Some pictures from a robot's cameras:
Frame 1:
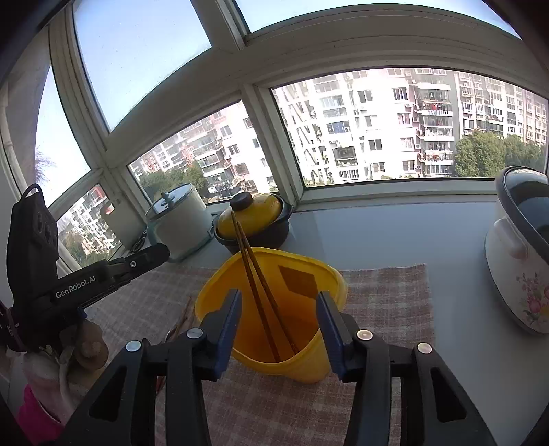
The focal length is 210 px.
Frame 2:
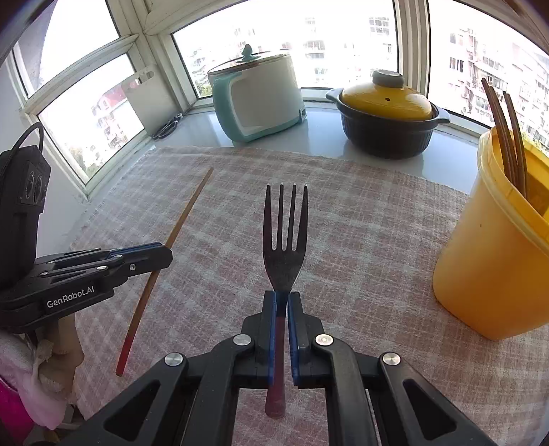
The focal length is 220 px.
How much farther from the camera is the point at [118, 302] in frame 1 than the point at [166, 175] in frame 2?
106 millimetres
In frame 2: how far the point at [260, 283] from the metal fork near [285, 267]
roughly 95 millimetres
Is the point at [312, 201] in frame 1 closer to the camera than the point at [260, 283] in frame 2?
no
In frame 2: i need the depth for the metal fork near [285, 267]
roughly 126 millimetres
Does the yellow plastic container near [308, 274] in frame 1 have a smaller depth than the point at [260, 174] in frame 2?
yes
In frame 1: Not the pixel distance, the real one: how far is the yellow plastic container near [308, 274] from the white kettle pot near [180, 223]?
roughly 407 millimetres
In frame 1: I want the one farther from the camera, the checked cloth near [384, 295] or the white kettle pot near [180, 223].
the white kettle pot
